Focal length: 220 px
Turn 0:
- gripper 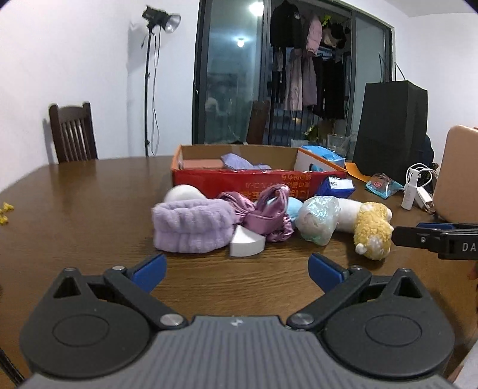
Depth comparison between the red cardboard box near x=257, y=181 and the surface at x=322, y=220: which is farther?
The red cardboard box near x=257, y=181.
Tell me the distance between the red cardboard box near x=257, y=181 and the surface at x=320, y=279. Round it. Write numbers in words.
Twenty-five centimetres.
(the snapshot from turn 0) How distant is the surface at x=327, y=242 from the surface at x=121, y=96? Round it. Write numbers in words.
One hundred eighty-four centimetres.
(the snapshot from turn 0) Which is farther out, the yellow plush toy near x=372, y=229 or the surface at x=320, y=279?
The yellow plush toy near x=372, y=229.
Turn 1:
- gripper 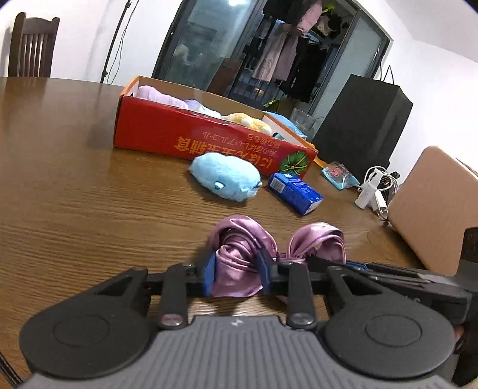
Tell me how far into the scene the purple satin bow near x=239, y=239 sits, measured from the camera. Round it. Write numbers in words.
Fifteen centimetres.
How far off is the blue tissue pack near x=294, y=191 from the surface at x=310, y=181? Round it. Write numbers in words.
Sixteen centimetres.
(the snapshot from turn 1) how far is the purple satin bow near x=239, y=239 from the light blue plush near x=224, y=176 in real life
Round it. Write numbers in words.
Eleven centimetres.
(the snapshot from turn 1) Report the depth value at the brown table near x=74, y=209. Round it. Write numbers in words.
Fifteen centimetres.
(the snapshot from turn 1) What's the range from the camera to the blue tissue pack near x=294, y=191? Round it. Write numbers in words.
Thirty centimetres.
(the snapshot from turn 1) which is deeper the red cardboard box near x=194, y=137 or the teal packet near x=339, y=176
The teal packet.
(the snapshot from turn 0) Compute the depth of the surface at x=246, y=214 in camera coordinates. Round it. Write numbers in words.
Thirty centimetres.
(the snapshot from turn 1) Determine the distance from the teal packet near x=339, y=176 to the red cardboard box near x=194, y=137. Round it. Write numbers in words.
Thirty-eight centimetres.
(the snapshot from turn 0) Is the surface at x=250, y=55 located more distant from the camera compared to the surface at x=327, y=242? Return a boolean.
True
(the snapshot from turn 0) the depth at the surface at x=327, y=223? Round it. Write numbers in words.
Twenty-seven centimetres.
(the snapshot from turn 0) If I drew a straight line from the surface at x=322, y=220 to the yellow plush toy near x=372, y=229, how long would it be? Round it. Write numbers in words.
Seven centimetres.
